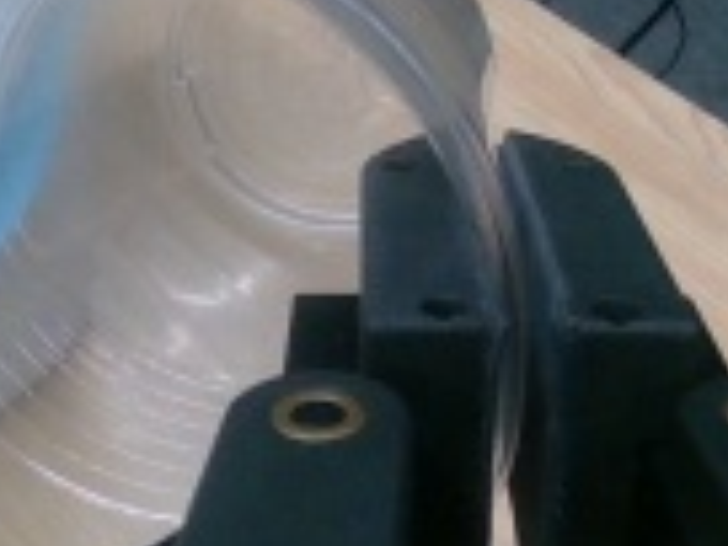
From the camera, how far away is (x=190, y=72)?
0.547 feet

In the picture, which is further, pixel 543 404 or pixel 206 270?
pixel 206 270

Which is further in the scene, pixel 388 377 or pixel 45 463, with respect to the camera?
pixel 45 463

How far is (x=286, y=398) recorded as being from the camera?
0.075m

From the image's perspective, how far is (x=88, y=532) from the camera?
0.164 m

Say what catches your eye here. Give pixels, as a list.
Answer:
- clear plastic cup [115,206]

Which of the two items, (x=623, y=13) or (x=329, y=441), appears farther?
(x=623, y=13)

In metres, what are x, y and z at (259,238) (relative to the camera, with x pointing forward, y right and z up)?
(0.171, -0.015, 0.005)

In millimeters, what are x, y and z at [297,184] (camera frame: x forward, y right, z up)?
(170, -10, 13)

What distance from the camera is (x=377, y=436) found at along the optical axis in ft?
0.234

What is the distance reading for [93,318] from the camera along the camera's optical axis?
0.565 ft

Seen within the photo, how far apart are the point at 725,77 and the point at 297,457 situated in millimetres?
1605

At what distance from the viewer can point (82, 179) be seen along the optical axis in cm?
16.9

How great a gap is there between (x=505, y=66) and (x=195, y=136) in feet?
1.265

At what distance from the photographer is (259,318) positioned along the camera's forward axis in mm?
170

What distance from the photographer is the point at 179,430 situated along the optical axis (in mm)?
168
